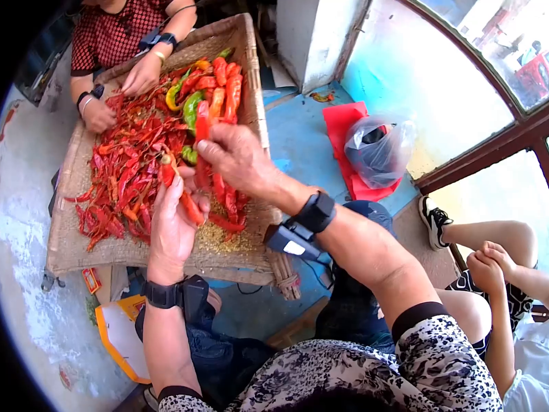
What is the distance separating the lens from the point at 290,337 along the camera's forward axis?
65.4cm

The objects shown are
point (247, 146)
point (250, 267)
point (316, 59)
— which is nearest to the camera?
point (247, 146)

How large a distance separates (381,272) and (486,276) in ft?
1.10

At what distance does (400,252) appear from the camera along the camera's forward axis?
226 millimetres

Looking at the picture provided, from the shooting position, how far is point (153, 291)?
0.23m

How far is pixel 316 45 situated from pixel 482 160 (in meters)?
0.71

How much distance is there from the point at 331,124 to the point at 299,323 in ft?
2.55

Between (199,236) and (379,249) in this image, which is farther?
(199,236)

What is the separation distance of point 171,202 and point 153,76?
1.053 ft

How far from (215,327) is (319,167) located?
746 millimetres

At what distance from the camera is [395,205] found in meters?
0.79

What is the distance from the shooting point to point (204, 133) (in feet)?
0.77

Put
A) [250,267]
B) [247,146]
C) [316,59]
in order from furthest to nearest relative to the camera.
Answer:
[316,59] → [250,267] → [247,146]

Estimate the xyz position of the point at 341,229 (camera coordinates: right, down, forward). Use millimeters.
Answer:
(78, 28, 239)

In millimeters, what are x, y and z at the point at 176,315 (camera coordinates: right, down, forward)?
(-149, 154, 253)

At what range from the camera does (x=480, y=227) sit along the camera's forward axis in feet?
1.58

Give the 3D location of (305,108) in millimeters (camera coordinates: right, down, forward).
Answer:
(127, -444, 879)

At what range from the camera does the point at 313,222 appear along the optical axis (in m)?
0.24

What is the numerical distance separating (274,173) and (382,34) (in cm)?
73.5

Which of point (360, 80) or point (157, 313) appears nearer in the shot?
point (157, 313)

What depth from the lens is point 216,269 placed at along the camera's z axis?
1.150 feet

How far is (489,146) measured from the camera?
0.36m

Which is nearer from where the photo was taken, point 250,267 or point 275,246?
point 275,246
